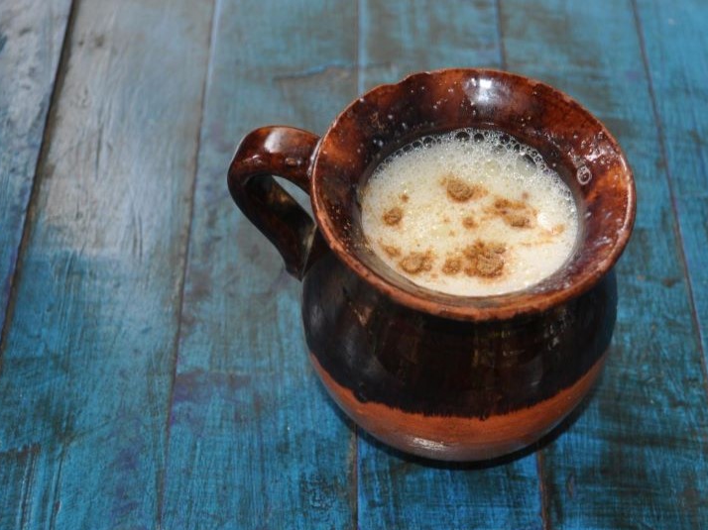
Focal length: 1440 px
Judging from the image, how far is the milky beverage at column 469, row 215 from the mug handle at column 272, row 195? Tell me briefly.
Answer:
Estimated: 5.9 centimetres.
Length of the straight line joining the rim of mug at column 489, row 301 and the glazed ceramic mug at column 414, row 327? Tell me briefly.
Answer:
2.8 centimetres or so.
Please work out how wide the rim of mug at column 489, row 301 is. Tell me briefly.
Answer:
Best guess: 8.2 centimetres.
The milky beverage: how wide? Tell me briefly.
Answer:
6.4 centimetres or so.
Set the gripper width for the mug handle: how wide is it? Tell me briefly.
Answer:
That'd be about 2.3 centimetres.
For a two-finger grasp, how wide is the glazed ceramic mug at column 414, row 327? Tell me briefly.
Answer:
Maybe 10.5 centimetres.
